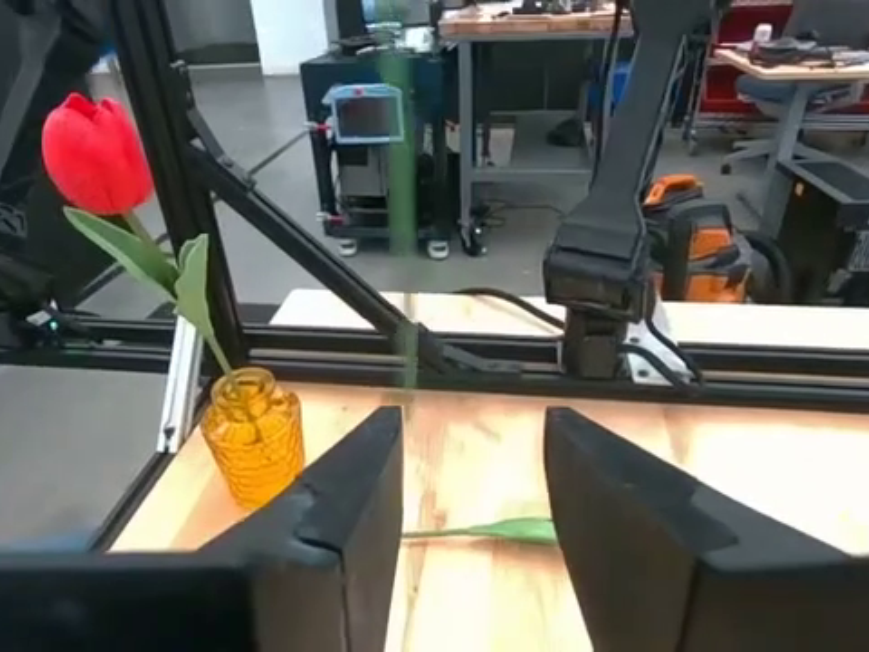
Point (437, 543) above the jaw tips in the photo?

No.

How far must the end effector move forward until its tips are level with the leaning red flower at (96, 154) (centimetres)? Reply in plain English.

Along the tool axis, the leaning red flower at (96, 154) sits beyond the tool tip by 13.5 centimetres.

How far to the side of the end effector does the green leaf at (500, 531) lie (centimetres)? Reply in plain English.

The lateral move that lines the hand up with the green leaf at (500, 531) is 4.5 centimetres right.

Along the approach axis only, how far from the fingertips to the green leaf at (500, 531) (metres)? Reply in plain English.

Measured along the approach axis, the fingertips are short of the green leaf at (500, 531) by 0.240 metres.

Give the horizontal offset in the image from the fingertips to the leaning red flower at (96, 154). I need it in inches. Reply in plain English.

To be in line with the leaning red flower at (96, 154), the fingertips should slide 5.3 inches left.

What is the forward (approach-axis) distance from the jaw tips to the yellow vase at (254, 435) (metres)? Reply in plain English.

To be level with the yellow vase at (254, 435), the gripper must still advance 0.269 metres.

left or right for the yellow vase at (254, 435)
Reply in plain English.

The lateral correction needed for the yellow vase at (254, 435) is to the left.

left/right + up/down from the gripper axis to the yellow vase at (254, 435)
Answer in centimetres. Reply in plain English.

In the end effector's frame, pointing the fingers straight at the yellow vase at (254, 435) calls for a shift of 13.1 centimetres left and 16.2 centimetres down.

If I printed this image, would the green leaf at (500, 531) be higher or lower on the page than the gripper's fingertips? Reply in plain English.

The green leaf at (500, 531) is lower in the image.

